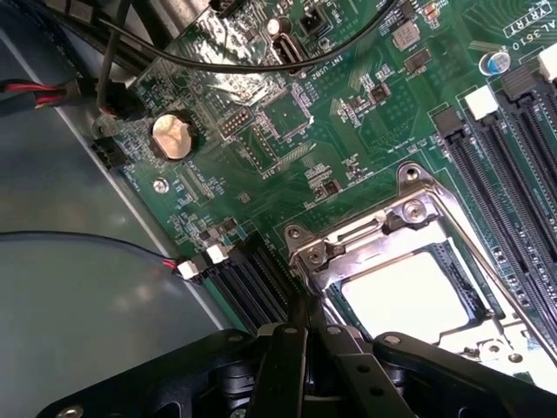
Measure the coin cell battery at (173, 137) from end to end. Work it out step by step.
Actual size ≈ 2.1 cm
Opposite edges: (165, 113), (181, 158)
Size in pixels = √((181 - 165)² + (158 - 113)²) = 48 px
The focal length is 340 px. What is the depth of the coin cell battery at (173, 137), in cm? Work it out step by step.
Depth = focal length × actual size / size in pixels = 340 × 2.1 / 48 = 14.9 cm
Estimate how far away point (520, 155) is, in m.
0.117
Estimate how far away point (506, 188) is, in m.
0.122
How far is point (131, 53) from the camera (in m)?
0.159
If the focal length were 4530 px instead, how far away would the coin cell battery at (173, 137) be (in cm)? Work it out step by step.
Depth = focal length × actual size / size in pixels = 4530 × 2.1 / 48 = 198.2 cm
